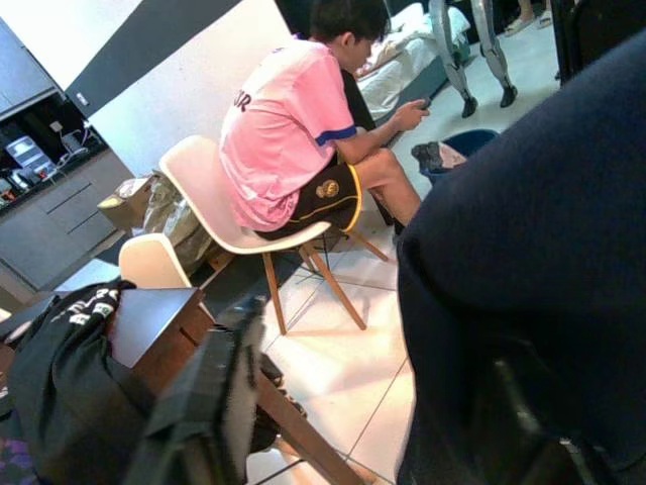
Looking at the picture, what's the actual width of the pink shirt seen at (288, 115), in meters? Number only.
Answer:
0.319
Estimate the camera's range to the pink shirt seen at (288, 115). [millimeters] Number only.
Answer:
1067
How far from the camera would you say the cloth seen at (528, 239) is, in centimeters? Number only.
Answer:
7.3
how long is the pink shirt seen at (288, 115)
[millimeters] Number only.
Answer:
483
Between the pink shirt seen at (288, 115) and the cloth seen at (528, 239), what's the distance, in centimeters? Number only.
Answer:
105.7
